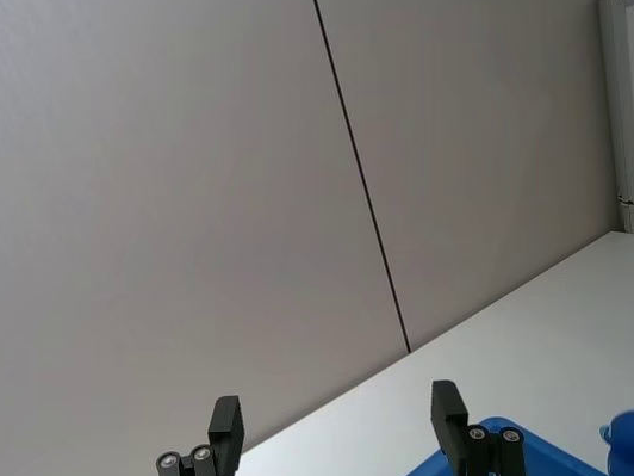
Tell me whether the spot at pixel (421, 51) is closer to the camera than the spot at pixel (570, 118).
Yep.

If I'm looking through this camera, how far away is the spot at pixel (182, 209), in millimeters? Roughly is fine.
Around 465 mm.

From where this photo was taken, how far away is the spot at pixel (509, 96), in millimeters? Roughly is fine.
Around 634 mm.

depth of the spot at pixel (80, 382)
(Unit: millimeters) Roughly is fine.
Around 443 mm.

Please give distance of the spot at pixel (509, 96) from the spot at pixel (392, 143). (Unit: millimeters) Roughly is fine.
Around 201 mm.

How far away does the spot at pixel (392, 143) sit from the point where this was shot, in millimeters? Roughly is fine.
Around 563 mm.

